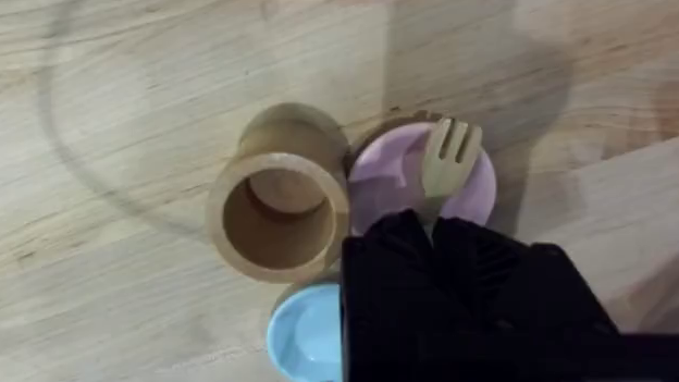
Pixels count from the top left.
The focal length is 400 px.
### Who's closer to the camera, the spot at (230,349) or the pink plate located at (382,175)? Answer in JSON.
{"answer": "pink plate located at (382,175)"}

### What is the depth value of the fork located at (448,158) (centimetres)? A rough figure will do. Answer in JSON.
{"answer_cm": 20}

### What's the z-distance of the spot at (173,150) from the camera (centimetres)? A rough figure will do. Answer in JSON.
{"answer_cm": 20}

